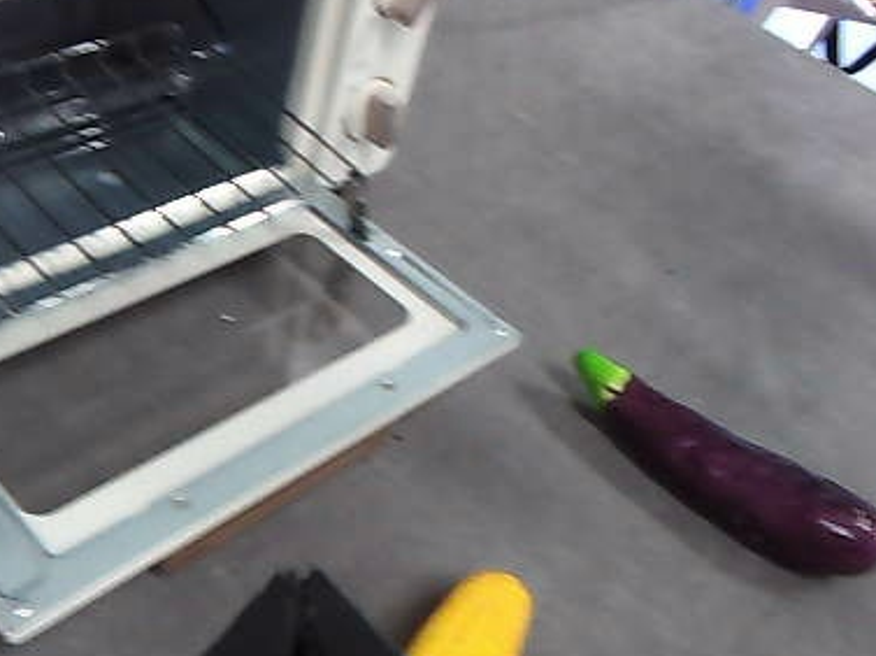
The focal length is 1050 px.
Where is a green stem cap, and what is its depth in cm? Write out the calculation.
Position in the image: (602, 375)
Opposite edges: (578, 353), (619, 394)
Span in pixels = √((619 - 578)² + (394 - 353)²) = 58 px
Real span ≈ 3.0 cm
Depth = focal length · real span / span in pixels = 1050 · 3.0 / 58 = 54.3 cm
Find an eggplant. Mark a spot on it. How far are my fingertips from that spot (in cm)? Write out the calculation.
Where the fingertips would meet: pixel (306, 648), depth ≈ 12.3 cm
Eggplant: pixel (784, 510), depth ≈ 49.8 cm
Ahead = object depth - fingertip depth = 49.8 - 12.3 = 37.5 cm
Right of the fingertips ≈ 22.7 cm
Down from the fingertips ≈ 2.5 cm
Total distance = √(ahead² + right² + down²) = √(37.5² + 22.7² + 2.5²) = 43.9 cm
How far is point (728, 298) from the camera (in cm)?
65.7
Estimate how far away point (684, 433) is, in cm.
52.4
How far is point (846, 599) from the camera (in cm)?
51.0
